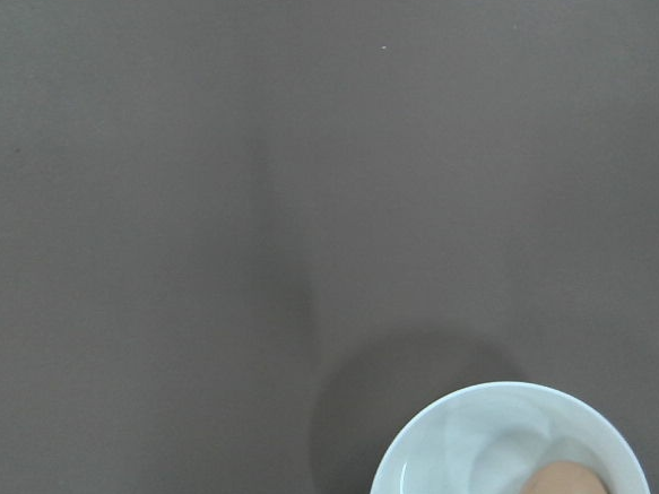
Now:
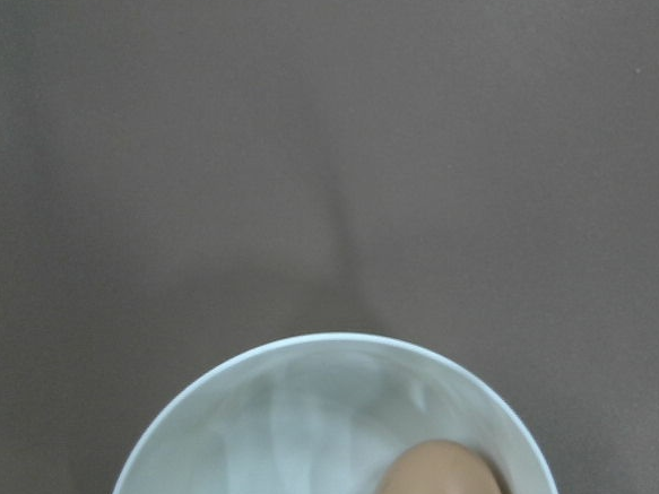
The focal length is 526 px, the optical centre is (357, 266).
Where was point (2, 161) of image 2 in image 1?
[287, 242]
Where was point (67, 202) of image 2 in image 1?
[325, 274]
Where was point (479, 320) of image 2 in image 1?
[594, 381]
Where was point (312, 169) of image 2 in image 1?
[488, 267]
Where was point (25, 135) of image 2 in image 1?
[303, 227]
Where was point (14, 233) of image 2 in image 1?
[289, 290]
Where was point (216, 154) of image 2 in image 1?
[425, 251]
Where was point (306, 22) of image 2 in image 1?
[492, 170]
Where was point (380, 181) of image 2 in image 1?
[533, 279]
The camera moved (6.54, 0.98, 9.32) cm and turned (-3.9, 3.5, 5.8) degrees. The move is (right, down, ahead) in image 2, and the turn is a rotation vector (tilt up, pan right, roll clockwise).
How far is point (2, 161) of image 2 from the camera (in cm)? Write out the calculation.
In image 1: (287, 242)
Lens distortion: small
Without the rotation = (287, 242) rotated by (3.9, -3.5, -5.8) degrees = (250, 215)
Disparity in x = 250 - 2 = 248 px
Pixels from centre = 250 - 357 = -107 px
Depth = (focal length * move right - pixels from centre * move ahead) / disparity = (526 * 6.54 - (-107) * 9.32) / 248 = (3440.04 - (-997.24)) / 248 = 4437.28 / 248 = 17.9 cm
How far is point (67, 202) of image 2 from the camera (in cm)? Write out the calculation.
In image 1: (325, 274)
Lens distortion: small
Without the rotation = (325, 274) rotated by (3.9, -3.5, -5.8) degrees = (292, 243)
Disparity in x = 292 - 67 = 225 px
Pixels from centre = 292 - 357 = -65 px
Depth = (focal length * move right - pixels from centre * move ahead) / disparity = (526 * 6.54 - (-65) * 9.32) / 225 = (3440.04 - (-605.8)) / 225 = 4045.84 / 225 = 18.0 cm
